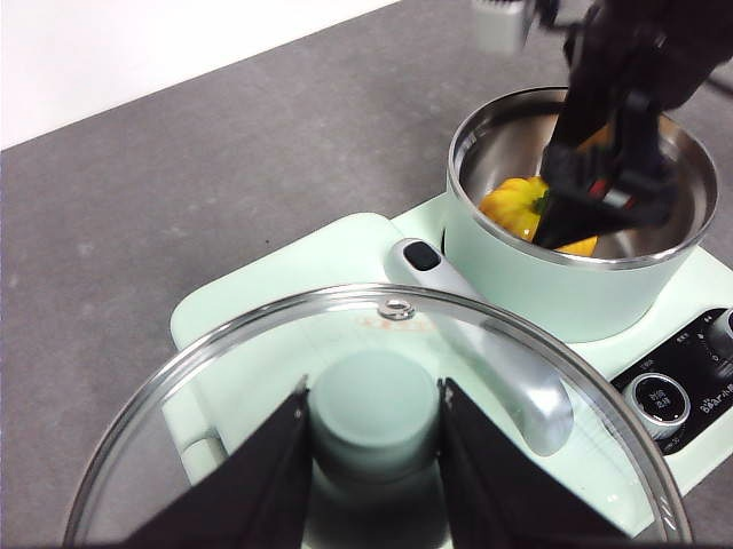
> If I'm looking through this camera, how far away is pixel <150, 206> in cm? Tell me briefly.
Depth: 50.6 centimeters.
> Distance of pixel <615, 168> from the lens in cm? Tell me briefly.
26.6 centimeters, roughly.
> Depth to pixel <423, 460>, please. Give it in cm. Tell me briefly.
Pixel <423, 460> sits about 10.5 centimeters away.
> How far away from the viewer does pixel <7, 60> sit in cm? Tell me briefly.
I'd estimate 51.0 centimeters.
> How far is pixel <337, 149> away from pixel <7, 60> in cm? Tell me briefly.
roughly 33.4 centimeters
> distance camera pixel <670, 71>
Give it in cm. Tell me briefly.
Estimated at 25.3 centimeters.
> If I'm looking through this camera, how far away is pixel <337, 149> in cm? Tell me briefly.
It's 54.8 centimeters away.
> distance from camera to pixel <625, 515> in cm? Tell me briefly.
I'd estimate 14.8 centimeters.
